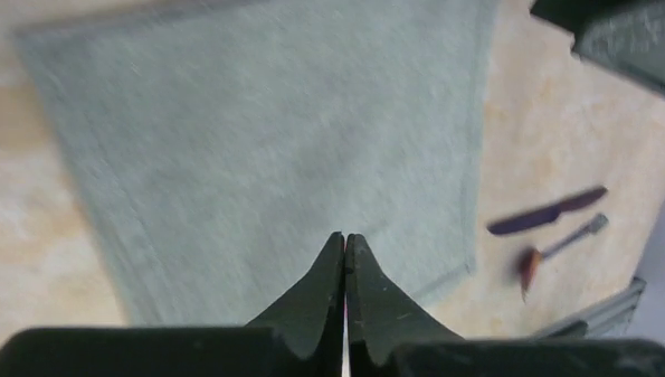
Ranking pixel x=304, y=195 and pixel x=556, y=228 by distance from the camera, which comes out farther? Pixel x=556, y=228.
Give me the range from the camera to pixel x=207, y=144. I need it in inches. Approx. 8.7 inches.
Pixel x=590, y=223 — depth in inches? Approx. 21.2 inches.
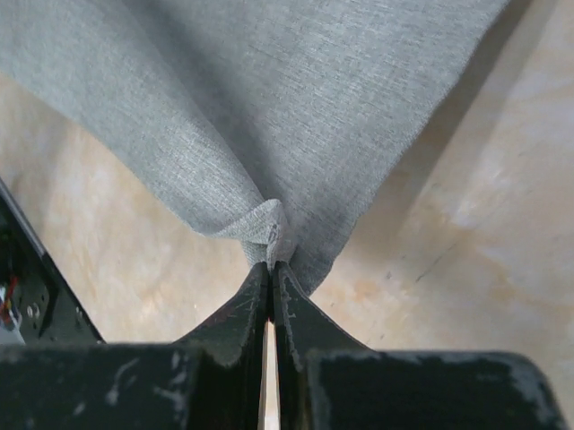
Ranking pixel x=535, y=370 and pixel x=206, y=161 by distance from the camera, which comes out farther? Pixel x=206, y=161.
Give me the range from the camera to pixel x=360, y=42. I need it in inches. Approx. 6.5 inches.
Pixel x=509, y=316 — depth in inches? Approx. 6.1 inches.
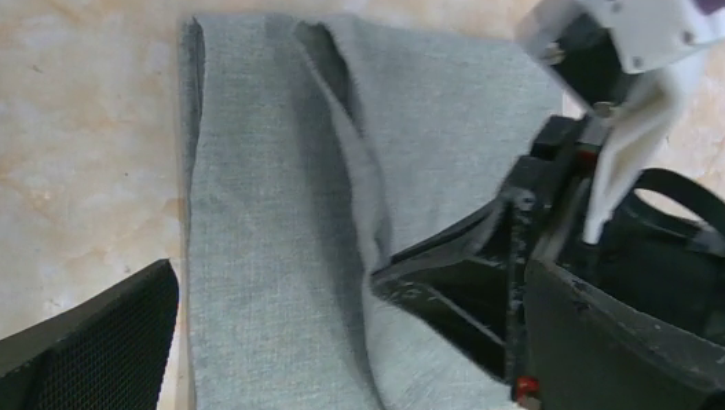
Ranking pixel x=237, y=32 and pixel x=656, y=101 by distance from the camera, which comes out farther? Pixel x=237, y=32.
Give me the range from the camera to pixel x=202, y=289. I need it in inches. Approx. 11.8 inches.
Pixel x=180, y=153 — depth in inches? Approx. 11.4 inches.
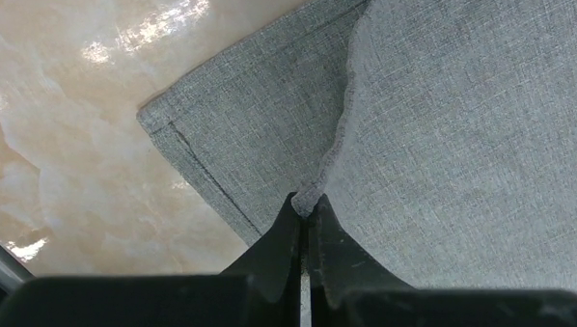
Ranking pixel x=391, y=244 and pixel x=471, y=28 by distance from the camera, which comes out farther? Pixel x=391, y=244.
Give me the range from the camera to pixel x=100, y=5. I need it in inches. Approx. 5.8 inches.
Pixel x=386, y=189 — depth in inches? Approx. 7.6 inches.
